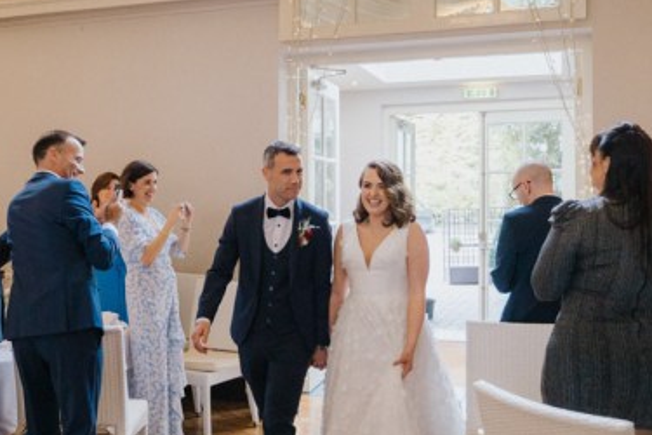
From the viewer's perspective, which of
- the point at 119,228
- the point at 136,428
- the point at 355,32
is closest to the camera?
the point at 136,428

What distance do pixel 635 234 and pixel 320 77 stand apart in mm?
3874

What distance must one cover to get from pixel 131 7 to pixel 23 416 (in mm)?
3715

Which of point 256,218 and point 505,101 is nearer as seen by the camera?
point 256,218

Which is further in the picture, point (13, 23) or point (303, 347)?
point (13, 23)

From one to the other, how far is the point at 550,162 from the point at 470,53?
11.7 ft

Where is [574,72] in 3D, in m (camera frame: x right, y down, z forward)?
(1.62, -0.95, 5.22)

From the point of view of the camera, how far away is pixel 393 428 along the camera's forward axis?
3.10 meters

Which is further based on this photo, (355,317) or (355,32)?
(355,32)

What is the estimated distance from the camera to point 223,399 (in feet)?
19.1

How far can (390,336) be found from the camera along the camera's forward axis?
3.20m

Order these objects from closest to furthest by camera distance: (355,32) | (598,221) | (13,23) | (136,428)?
(598,221) → (136,428) → (355,32) → (13,23)

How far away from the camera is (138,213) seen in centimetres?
457

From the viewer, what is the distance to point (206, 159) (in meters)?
5.95

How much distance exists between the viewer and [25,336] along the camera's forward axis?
298cm

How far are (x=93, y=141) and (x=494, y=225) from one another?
179 inches

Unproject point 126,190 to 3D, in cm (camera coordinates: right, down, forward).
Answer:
(-119, -16, 461)

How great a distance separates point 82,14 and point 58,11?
0.19m

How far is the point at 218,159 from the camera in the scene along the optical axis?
19.4 ft

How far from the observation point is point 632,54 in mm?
5022

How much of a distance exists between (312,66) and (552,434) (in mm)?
4267

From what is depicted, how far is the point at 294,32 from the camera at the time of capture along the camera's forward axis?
18.5ft

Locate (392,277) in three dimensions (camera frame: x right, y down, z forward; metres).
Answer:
(0.27, 0.25, 3.26)
